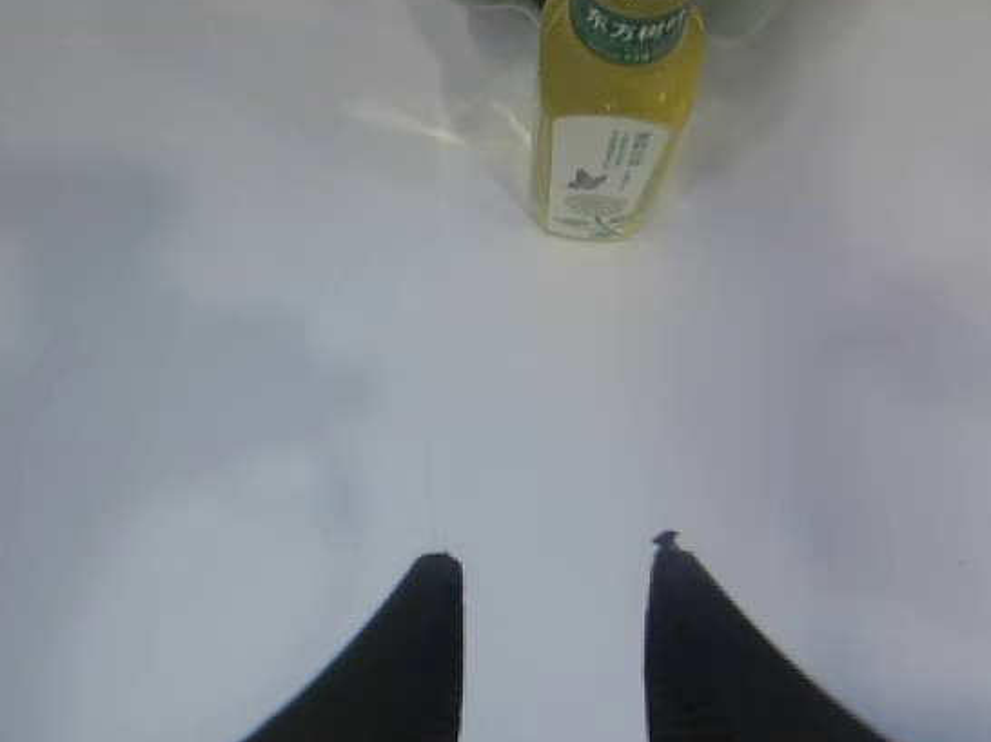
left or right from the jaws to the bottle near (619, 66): Right.
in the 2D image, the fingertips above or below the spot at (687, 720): Above.
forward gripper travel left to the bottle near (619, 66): 9.0 in.
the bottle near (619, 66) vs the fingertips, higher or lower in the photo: Higher.
